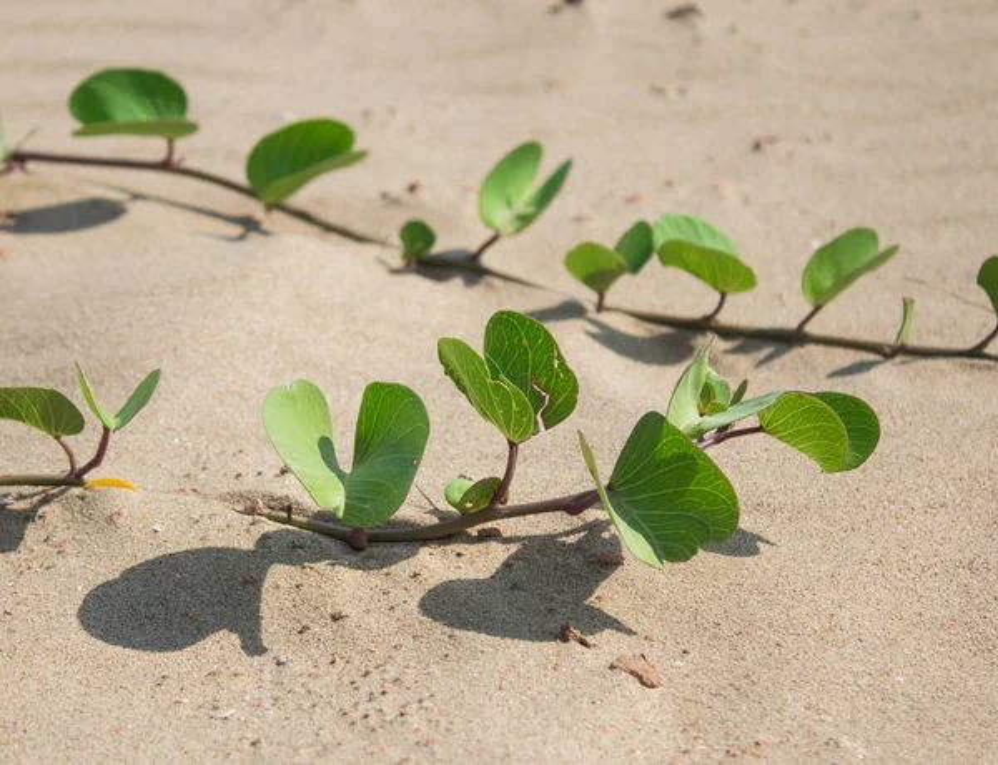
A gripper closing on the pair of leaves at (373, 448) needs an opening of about 6 centimetres.
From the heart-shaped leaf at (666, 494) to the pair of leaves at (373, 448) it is 11 centimetres.
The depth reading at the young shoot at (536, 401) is 72 centimetres.
